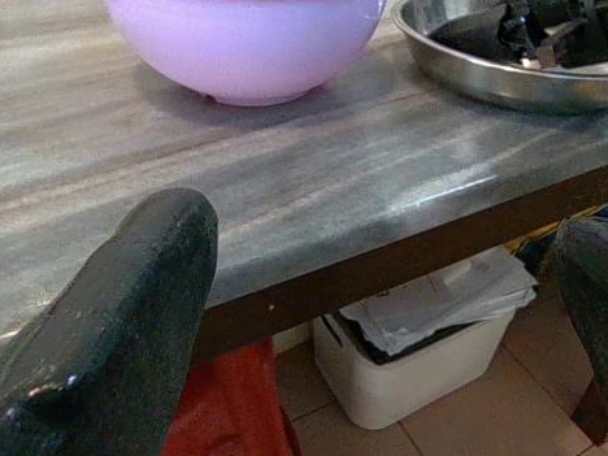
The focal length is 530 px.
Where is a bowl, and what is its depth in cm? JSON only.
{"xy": [250, 18], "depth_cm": 20.8}
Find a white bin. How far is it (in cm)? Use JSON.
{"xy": [377, 395], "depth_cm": 78.5}
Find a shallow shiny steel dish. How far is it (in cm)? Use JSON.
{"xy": [582, 90], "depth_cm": 25.8}
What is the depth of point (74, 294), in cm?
6.4
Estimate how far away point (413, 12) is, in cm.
33.4
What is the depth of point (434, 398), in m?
0.93
